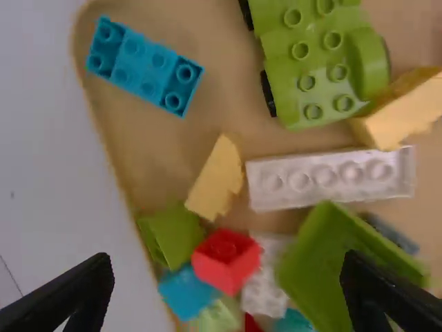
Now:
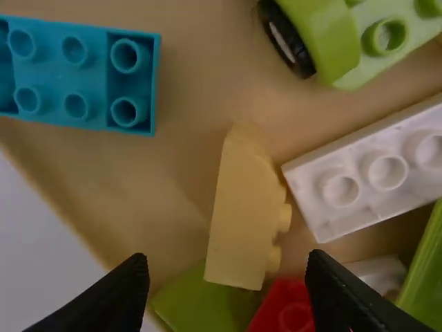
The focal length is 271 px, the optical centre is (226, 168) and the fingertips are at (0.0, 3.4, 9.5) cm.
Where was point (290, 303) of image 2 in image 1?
[225, 241]
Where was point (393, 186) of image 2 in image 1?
[302, 190]
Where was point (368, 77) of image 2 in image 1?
[302, 128]
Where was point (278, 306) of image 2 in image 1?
[217, 240]
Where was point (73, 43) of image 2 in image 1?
[159, 57]
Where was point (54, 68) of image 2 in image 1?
[142, 65]
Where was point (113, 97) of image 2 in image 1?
[168, 90]
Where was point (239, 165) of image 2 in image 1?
[223, 151]
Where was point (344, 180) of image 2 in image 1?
[277, 179]
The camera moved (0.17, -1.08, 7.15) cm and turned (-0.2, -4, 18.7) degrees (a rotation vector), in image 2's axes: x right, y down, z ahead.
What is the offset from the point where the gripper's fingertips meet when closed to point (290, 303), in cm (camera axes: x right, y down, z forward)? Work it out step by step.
In image 1: (225, 241)
Lens distortion: small
Corrected for the turn = (225, 241) rotated by (0.2, 4, -18.7) degrees = (267, 234)
Parallax in y = 234 − 303 = -69 px
Pixels from centre = 234 − 168 = 66 px
Depth = (focal length × move down − pixels from centre × move ahead) ÷ parallax = (271 × (-1.08) − 66 × 7.15) ÷ (-69) = (-292.68 − 471.9) ÷ (-69) = -764.58 ÷ (-69) = 11.1 cm
Right of the camera = (x − centre x) × depth ÷ focal length = (290 − 226) × 11.1 ÷ 271 = 2.6 cm
Down from the camera = (y − centre y) × depth ÷ focal length = (303 − 168) × 11.1 ÷ 271 = 5.5 cm
From the fingertips = (right, down, depth) − fingertips = (2.6, 5.5, 11.1) − (0.0, 3.4, 9.5) = (2.6, 2.1, 1.6) cm
Would closing now pinch that exact spot? no
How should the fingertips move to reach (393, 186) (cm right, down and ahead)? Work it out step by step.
In image 1: (302, 190)
Lens distortion: small
Corrected for the turn = (302, 190) rotated by (0.2, 4, -18.7) degrees = (326, 160)
Parallax in x = 326 − 393 = -67 px
Pixels from centre = 326 − 226 = 100 px
Depth = (focal length × move right − pixels from centre × move ahead) ÷ parallax = (271 × 0.17 − 100 × 7.15) ÷ (-67) = (46.07 − 715) ÷ (-67) = -668.93 ÷ (-67) = 10.0 cm
Right of the camera = (x − centre x) × depth ÷ focal length = (393 − 226) × 10.0 ÷ 271 = 6.2 cm
Down from the camera = (y − centre y) × depth ÷ focal length = (186 − 168) × 10.0 ÷ 271 = 0.7 cm
From the fingertips = (right, down, depth) − fingertips = (6.2, 0.7, 10.0) − (0.0, 3.4, 9.5) = (6.2, -2.7, 0.5) cm
Would closing now pinch that exact spot? no
